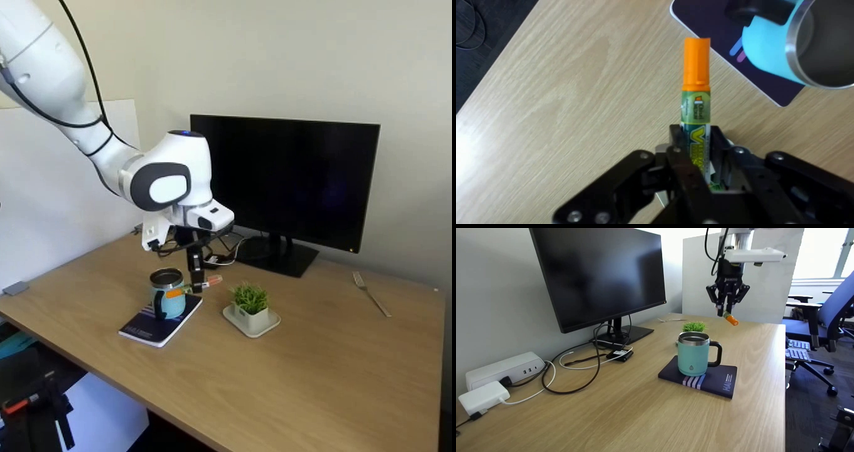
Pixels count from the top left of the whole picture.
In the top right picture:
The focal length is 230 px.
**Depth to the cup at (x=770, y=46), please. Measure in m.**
Its depth is about 0.225 m.

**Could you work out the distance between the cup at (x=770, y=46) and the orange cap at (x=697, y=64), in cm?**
It comes to 11.7 cm.

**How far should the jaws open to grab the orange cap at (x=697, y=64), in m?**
0.017 m, roughly.

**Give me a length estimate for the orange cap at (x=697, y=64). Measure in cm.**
Around 3.5 cm, longest side.

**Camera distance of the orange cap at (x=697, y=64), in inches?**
5.9 in from the camera.

